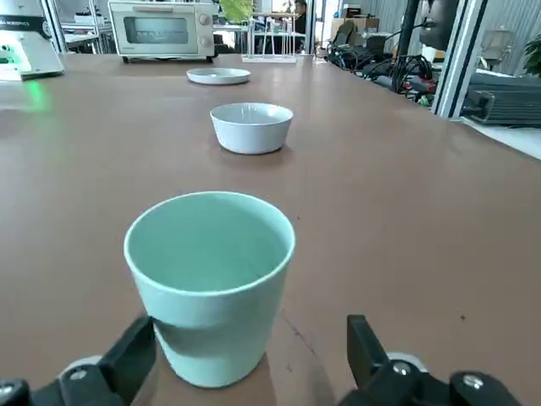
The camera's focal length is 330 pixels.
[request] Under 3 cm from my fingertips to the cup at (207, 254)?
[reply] no
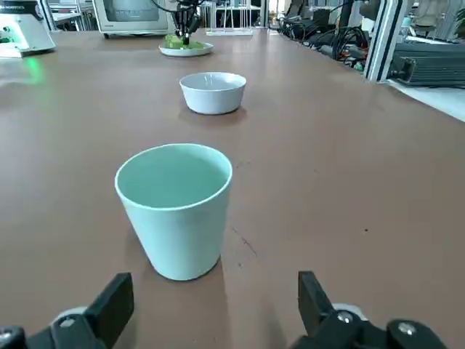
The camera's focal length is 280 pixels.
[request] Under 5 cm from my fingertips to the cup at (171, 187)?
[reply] no
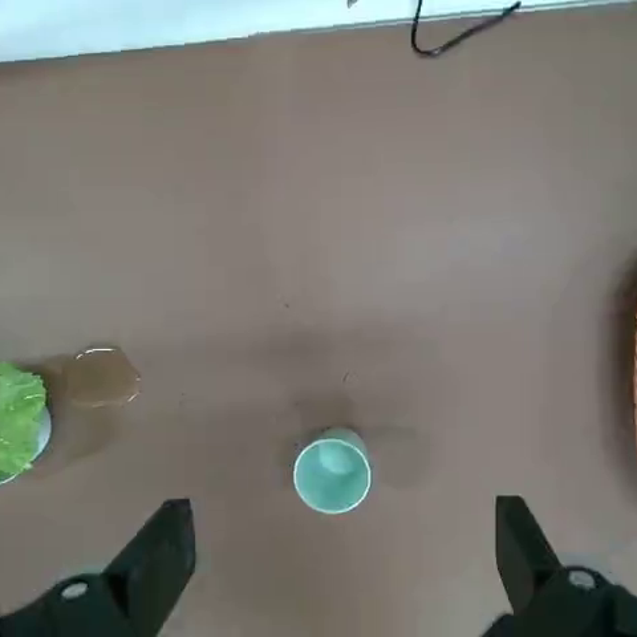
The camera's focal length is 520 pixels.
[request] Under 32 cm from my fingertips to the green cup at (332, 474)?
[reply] no
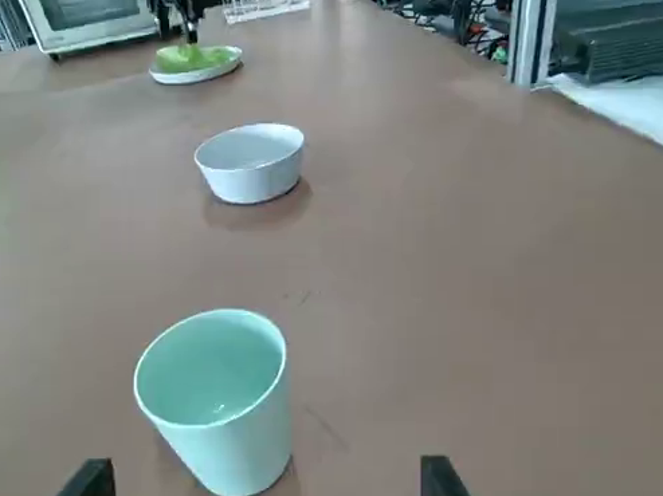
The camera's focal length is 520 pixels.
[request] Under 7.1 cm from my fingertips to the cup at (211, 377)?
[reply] no
